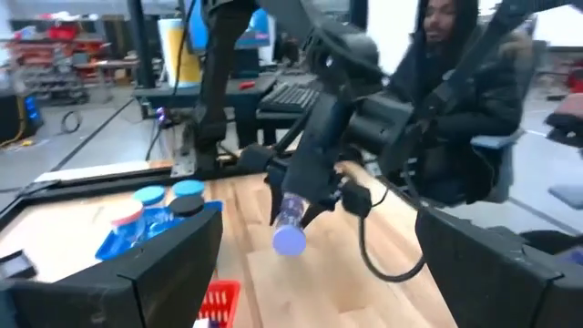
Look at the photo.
<question>Horizontal position check: is the blue tray seen at <114, 246> right or left of the cap seen at <288, 241> in the image?</question>
<answer>left</answer>
<question>If the gripper has to reach the cap seen at <288, 241>, which way should it move vertically in the image, up or down?</question>
<answer>down</answer>
<question>Does a 0.1 m forward stroke of the gripper carry the fingertips past the blue tray seen at <114, 246>?</question>
<answer>no</answer>
<question>Does the gripper overshoot the cap seen at <288, 241> with its fingertips when it advances 0.5 m in its pointing direction?</question>
<answer>yes</answer>
